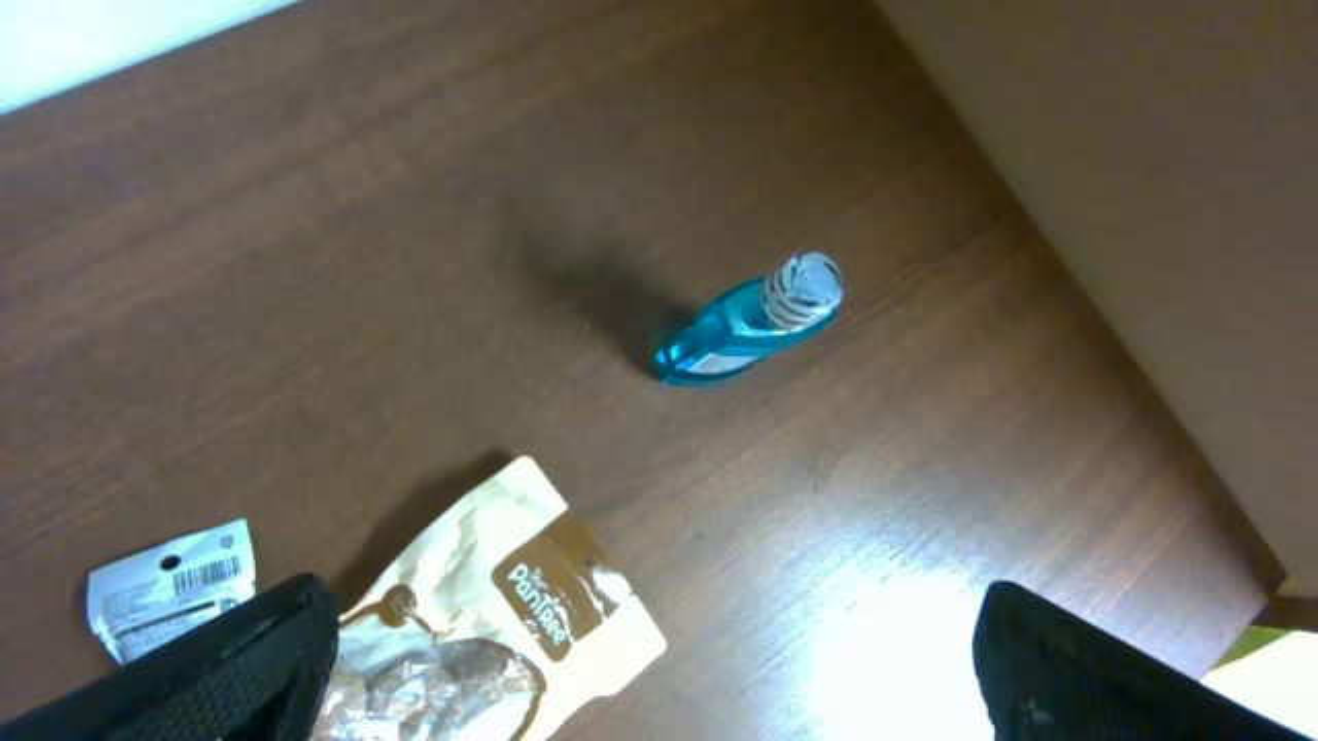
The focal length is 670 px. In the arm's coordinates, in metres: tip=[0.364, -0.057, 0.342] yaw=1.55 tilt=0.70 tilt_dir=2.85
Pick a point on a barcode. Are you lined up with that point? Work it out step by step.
Barcode: pixel (209, 575)
Going straight down, the gripper lands at: (537, 549)
Error right in the picture ≈ -0.182 m
Error up in the picture ≈ -0.016 m
Picture right, in the arm's axes = (cos(yaw), sin(yaw)) = (cos(1.55), sin(1.55)) = (0.021, 1.000)
Picture up, in the arm's axes = (-sin(yaw), cos(yaw)) = (-1.000, 0.021)
Move = error right × picture right + error up × picture up = -0.182 × (0.021, 1.000) + (-0.016) × (-1.000, 0.021) = (0.012, -0.182) m
Goal = tip + move = (0.364, -0.057) + (0.012, -0.182) = (0.376, -0.239) m
Length of the move = √(0.012² + (-0.182)²) = 0.182 m
Lined up (within 0.02 m)? 0.182 ≥ 0.02, so no
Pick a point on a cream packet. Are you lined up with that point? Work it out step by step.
Cream packet: pixel (497, 630)
Going straight down, the gripper lands at: (537, 549)
Error right in the picture ≈ -0.021 m
Error up in the picture ≈ -0.045 m
Picture right, in the arm's axes = (cos(yaw), sin(yaw)) = (cos(1.55), sin(1.55)) = (0.021, 1.000)
Picture up, in the arm's axes = (-sin(yaw), cos(yaw)) = (-1.000, 0.021)
Move = error right × picture right + error up × picture up = -0.021 × (0.021, 1.000) + (-0.045) × (-1.000, 0.021) = (0.045, -0.022) m
Goal = tip + move = (0.364, -0.057) + (0.045, -0.022) = (0.409, -0.079) m
Length of the move = √(0.045² + (-0.022)²) = 0.050 m
Lined up (within 0.02 m)? 0.050 ≥ 0.02, so no
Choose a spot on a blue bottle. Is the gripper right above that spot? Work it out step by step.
Blue bottle: pixel (779, 307)
Going straight down, the gripper lands at: (537, 549)
Error right in the picture ≈ 0.105 m
Error up in the picture ≈ 0.118 m
Picture right, in the arm's axes = (cos(yaw), sin(yaw)) = (cos(1.55), sin(1.55)) = (0.021, 1.000)
Picture up, in the arm's axes = (-sin(yaw), cos(yaw)) = (-1.000, 0.021)
Move = error right × picture right + error up × picture up = 0.105 × (0.021, 1.000) + 0.118 × (-1.000, 0.021) = (-0.116, 0.107) m
Goal = tip + move = (0.364, -0.057) + (-0.116, 0.107) = (0.248, 0.050) m
Length of the move = √((-0.116)² + 0.107²) = 0.158 m
Lined up (within 0.02 m)? 0.158 ≥ 0.02, so no
